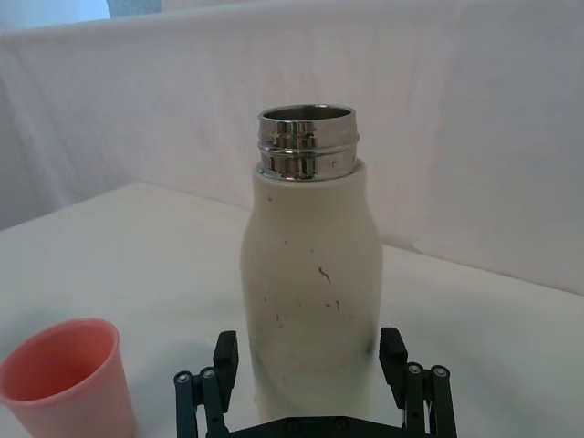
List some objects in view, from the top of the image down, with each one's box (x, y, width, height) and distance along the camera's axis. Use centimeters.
white fabric curtain: [0, 0, 584, 293], 36.3 cm
white bottle: [241, 105, 141, 316], 13.7 cm
pink cup: [0, 318, 136, 120], 25.4 cm

